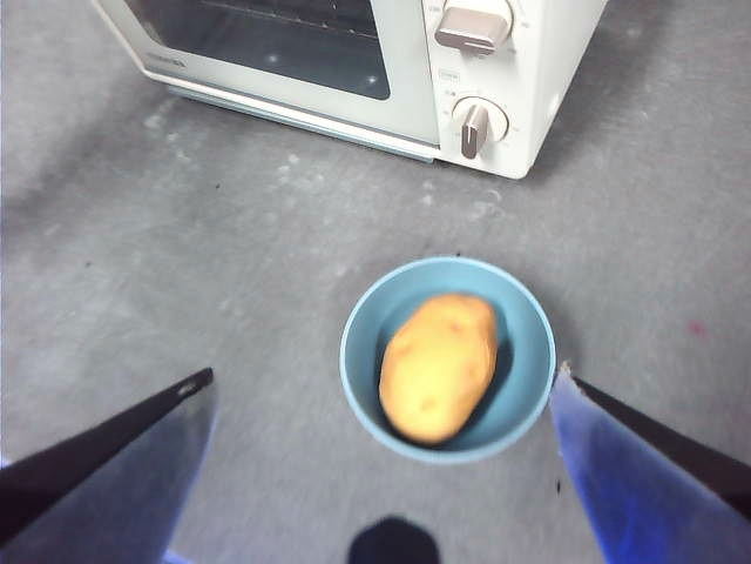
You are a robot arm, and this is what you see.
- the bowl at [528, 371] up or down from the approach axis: Down.
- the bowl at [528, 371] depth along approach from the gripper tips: 15.8 centimeters.
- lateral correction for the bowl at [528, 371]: Right.
